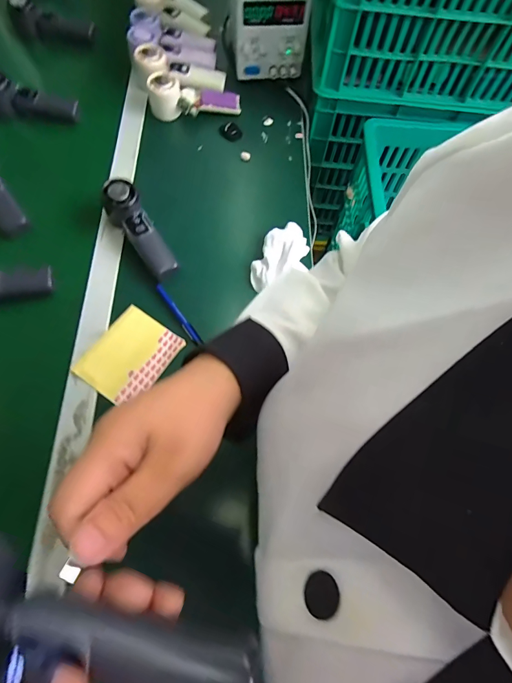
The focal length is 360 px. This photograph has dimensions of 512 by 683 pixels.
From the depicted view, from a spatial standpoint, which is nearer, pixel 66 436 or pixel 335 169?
pixel 66 436

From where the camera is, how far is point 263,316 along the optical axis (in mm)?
257

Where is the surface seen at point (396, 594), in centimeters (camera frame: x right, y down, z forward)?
(5.9, 10.7, 15.2)

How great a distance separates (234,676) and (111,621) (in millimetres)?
56

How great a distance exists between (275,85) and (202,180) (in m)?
0.254

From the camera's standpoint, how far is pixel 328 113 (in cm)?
67.1

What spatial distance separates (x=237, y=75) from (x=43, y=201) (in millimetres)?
447

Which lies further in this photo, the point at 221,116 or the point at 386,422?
the point at 221,116

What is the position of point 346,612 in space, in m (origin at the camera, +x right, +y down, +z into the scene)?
(0.041, 0.121, 0.161)

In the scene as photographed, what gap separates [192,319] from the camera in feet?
2.573

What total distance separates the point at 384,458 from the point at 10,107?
2.750 ft

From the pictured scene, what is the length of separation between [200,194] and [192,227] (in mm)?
65

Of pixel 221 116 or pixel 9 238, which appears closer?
pixel 9 238

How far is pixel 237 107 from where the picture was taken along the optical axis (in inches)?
26.62

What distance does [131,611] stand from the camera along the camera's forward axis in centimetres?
15.6

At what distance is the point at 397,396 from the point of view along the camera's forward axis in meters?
0.164

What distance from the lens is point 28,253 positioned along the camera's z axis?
55.5 cm

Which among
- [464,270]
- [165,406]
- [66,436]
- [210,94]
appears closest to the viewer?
[464,270]

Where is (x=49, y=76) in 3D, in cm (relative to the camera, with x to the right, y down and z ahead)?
(-45.5, -58.3, 79.5)

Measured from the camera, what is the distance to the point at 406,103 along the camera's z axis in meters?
0.642

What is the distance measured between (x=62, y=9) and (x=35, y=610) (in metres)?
1.140

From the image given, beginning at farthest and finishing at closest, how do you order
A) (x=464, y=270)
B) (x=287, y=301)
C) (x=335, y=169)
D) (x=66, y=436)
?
(x=335, y=169)
(x=66, y=436)
(x=287, y=301)
(x=464, y=270)

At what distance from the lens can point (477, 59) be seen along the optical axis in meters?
0.584
